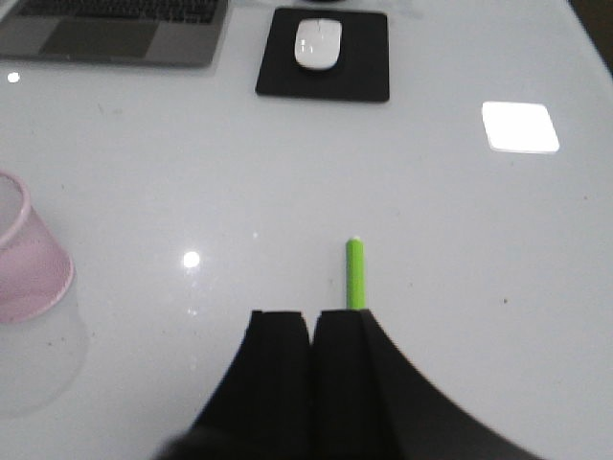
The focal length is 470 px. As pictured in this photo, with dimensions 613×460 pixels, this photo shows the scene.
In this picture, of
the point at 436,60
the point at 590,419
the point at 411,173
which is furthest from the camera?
the point at 436,60

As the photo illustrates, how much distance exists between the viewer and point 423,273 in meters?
0.421

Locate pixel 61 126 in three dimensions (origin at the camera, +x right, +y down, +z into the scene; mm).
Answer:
(-268, -102, 527)

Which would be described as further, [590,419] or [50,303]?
[50,303]

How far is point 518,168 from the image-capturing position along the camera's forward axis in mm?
498

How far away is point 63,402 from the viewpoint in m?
0.355

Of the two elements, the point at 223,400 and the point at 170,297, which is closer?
the point at 223,400

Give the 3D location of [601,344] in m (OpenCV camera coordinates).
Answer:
(0.241, 0.101, 0.383)

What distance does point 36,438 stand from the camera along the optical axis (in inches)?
13.36

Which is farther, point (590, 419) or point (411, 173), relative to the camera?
point (411, 173)

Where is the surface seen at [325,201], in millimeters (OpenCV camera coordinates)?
(22, -17, 469)

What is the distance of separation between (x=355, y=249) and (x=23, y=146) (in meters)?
0.372

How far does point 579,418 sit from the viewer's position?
0.349 metres

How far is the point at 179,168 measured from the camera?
49.4 cm

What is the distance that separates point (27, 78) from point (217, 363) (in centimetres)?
44.2

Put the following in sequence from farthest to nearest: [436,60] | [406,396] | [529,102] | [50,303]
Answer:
[436,60]
[529,102]
[50,303]
[406,396]

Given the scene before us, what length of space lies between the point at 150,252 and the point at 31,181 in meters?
0.158

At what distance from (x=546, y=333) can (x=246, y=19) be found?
1.768 ft

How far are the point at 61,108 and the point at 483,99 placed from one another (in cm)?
49.0

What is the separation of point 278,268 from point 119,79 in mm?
332

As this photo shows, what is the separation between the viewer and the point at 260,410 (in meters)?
0.081

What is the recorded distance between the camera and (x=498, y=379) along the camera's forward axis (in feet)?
1.202

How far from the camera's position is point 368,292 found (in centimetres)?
40.9
